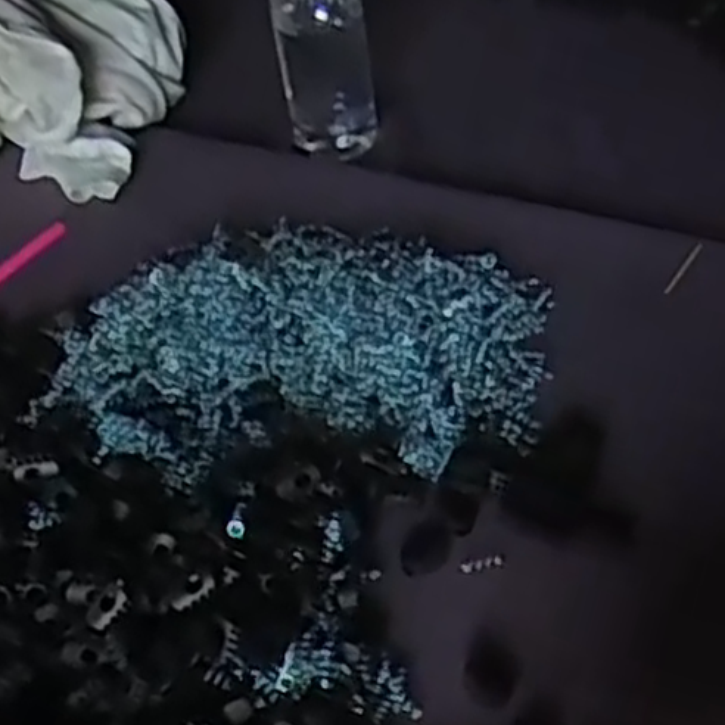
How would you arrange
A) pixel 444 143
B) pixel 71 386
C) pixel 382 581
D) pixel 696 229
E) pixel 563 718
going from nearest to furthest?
pixel 563 718
pixel 382 581
pixel 71 386
pixel 696 229
pixel 444 143

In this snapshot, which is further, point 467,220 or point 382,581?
point 467,220

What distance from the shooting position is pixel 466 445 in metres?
0.529

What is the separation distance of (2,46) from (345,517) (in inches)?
16.02

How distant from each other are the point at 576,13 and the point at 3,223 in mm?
475

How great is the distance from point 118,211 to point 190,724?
0.389 meters

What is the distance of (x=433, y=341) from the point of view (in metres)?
0.572

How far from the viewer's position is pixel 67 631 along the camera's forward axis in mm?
449

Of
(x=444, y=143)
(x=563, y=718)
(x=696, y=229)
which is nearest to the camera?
(x=563, y=718)

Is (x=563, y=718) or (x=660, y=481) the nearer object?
(x=563, y=718)

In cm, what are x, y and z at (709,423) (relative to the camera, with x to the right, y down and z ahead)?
(22.0, 3.9, 68.2)

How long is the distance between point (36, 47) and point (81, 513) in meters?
0.339

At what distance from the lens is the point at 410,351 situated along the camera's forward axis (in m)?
0.558

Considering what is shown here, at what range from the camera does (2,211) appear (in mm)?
720

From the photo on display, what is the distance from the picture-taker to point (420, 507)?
0.507 metres

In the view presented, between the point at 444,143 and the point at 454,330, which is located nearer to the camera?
the point at 454,330

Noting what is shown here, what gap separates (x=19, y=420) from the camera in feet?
1.851

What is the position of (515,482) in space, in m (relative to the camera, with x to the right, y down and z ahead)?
(0.073, 0.057, 0.511)

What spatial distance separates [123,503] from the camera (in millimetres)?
497

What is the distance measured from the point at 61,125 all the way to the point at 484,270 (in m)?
0.296

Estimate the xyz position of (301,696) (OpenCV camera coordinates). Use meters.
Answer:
(-0.025, 0.135, 0.430)

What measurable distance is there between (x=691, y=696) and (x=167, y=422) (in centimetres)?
28.7

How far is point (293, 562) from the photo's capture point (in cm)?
47.4
